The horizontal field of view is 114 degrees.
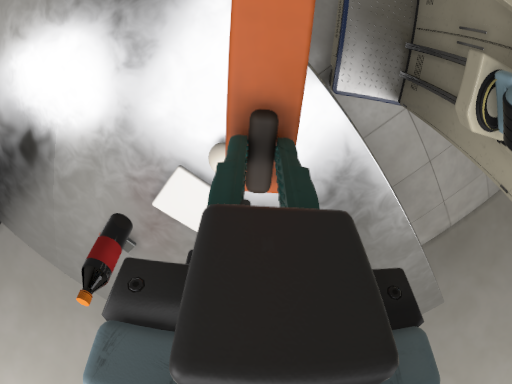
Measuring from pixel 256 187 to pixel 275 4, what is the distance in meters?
0.119

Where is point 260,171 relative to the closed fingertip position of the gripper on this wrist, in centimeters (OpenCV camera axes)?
(-0.1, 1.5, 0.2)

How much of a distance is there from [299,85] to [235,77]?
0.132 ft

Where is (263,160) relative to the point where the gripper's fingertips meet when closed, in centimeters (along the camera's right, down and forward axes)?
(0.1, 0.9, -0.2)

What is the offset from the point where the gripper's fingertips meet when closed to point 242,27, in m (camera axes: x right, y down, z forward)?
(-0.012, -0.068, -0.036)

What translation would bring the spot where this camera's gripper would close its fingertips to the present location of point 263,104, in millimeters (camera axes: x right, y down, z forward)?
(1, -27, -7)

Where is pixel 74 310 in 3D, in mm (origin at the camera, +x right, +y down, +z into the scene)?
(-1098, 717, 1174)

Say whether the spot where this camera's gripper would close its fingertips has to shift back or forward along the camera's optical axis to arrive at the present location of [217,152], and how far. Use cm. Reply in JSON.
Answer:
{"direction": "forward", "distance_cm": 27.0}

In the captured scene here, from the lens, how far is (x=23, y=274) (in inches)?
39.84

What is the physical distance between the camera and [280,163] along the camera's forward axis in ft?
0.451

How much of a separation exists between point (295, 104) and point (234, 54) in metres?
0.050

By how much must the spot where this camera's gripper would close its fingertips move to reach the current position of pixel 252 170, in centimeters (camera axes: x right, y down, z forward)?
(-0.6, 1.5, 0.3)

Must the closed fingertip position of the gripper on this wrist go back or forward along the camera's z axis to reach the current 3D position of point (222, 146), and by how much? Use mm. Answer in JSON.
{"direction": "forward", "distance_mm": 271}

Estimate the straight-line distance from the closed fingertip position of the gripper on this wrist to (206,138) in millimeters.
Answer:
316

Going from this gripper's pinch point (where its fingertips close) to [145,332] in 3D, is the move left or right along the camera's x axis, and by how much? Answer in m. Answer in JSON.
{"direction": "left", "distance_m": 0.028}

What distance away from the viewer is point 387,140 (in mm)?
1354

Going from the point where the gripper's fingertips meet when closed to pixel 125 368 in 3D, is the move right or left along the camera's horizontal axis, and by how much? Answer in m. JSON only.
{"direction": "left", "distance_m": 0.030}

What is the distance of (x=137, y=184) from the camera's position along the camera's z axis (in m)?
0.521

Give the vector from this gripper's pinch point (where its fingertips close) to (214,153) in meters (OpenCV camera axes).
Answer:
(-0.075, -0.038, 0.273)

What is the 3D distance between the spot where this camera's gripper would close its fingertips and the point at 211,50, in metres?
0.291
